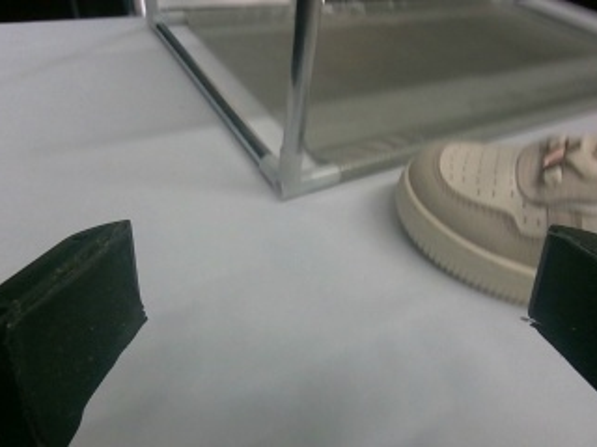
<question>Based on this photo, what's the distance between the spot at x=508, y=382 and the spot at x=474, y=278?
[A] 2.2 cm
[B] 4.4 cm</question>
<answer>B</answer>
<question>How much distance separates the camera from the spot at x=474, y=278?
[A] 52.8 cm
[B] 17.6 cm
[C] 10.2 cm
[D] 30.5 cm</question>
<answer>B</answer>
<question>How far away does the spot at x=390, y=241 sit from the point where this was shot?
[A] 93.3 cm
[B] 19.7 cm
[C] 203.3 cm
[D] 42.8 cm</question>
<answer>B</answer>
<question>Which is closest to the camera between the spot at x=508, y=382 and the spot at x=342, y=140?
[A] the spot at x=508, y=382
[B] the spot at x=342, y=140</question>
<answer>A</answer>
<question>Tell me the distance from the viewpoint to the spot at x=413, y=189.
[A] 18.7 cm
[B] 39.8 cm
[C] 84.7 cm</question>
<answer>A</answer>
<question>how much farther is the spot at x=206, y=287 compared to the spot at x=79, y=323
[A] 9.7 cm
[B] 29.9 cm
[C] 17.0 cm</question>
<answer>A</answer>
